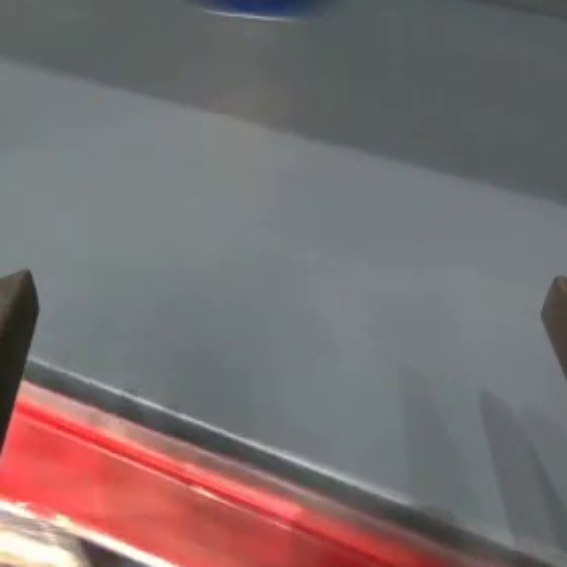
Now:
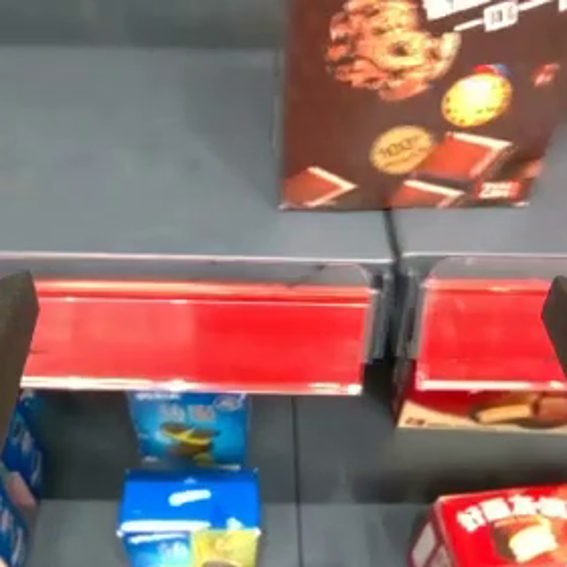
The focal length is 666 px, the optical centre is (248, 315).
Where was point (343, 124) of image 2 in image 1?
out of view
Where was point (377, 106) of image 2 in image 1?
out of view
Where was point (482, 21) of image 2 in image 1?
out of view
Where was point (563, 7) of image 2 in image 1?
out of view
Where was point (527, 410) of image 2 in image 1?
out of view
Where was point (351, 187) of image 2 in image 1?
out of view
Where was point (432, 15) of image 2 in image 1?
out of view
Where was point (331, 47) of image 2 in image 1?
out of view
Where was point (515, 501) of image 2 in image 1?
out of view
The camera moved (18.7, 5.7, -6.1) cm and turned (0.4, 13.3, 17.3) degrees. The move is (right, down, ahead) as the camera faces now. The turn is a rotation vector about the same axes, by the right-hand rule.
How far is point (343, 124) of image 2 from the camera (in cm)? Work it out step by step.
Match in image 1: out of view, so can't triangulate
Depth by eye ≈ 21.3 cm
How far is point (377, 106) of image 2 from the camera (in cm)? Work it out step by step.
Match in image 1: out of view, so can't triangulate
Depth by eye ≈ 20.8 cm
